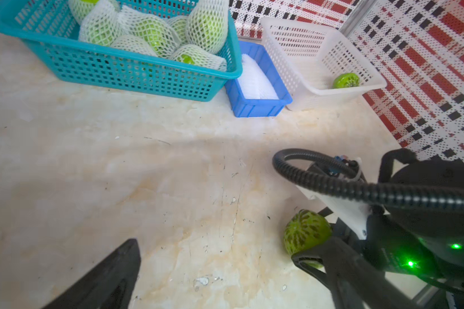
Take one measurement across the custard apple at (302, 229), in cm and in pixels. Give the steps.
Real size ≈ 6.9 cm
Opposite edges: (284, 237), (326, 220)
Size in the image = √((326 - 284)² + (237 - 220)²) = 45 px
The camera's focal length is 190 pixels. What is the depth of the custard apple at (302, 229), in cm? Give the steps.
Distance from the camera = focal length × real size / size in the image = 190 × 6.9 / 45 = 29.1 cm
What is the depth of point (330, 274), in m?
0.091
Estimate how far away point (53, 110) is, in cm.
30.8
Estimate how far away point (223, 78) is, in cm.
35.5
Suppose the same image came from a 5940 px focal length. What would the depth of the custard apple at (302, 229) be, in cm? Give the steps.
Distance from the camera = focal length × real size / size in the image = 5940 × 6.9 / 45 = 910.8 cm
